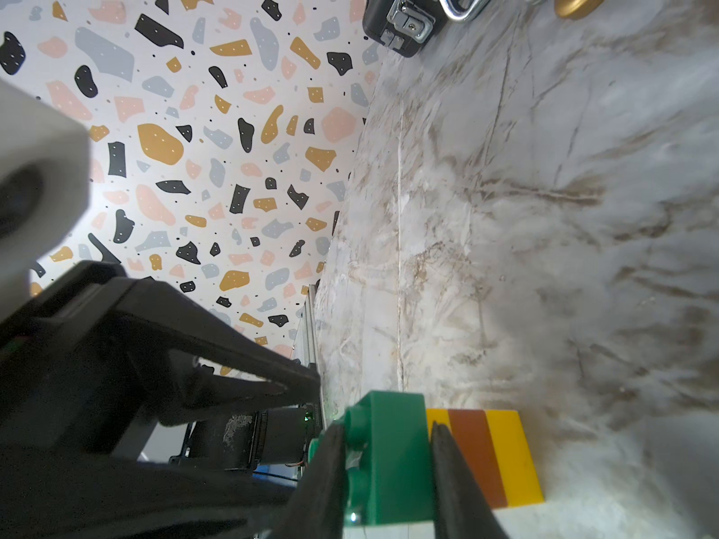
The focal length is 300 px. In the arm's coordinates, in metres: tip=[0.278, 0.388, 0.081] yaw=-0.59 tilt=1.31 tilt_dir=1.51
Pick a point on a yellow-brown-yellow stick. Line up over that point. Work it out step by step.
Yellow-brown-yellow stick: at (483, 454)
Where the gripper would land: (392, 441)
Error right in the picture ≈ -0.007 m (as if seen from straight overhead; perspective puts the point's pixel right of the landing spot)
Error up in the picture ≈ -0.004 m
Picture right, in the arm's axes = (cos(yaw), sin(yaw)) = (cos(-0.59), sin(-0.59)) = (0.831, -0.556)
Picture up, in the arm's axes = (-sin(yaw), cos(yaw)) = (0.556, 0.831)
Move = error right × picture right + error up × picture up = -0.007 × (0.831, -0.556) + (-0.004) × (0.556, 0.831) = (-0.008, 0.001) m
Goal = tip + move = (0.278, 0.388) + (-0.008, 0.001) = (0.270, 0.389) m
Length of the move = √((-0.008)² + 0.001²) = 0.008 m
Lined up to begin with (within 0.02 m)? 0.008 < 0.02, so yes
